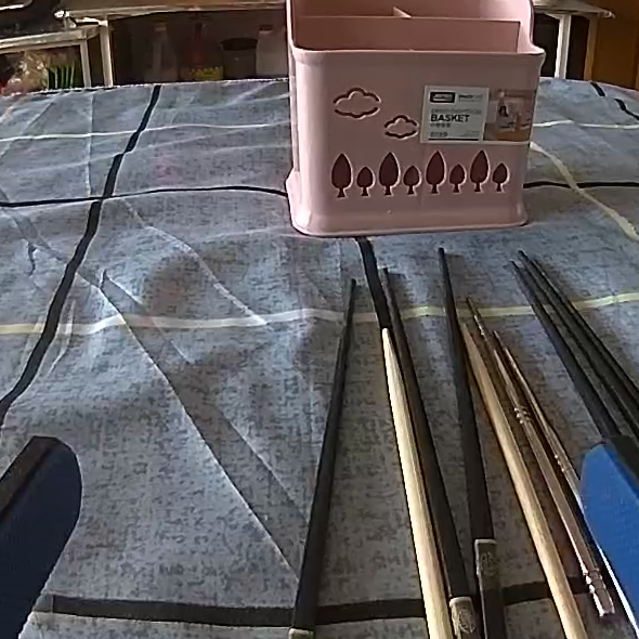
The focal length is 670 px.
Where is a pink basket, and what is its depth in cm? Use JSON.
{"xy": [416, 82], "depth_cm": 36.1}
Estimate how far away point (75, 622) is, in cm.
16.5
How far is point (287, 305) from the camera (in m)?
0.320
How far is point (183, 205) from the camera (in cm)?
42.0
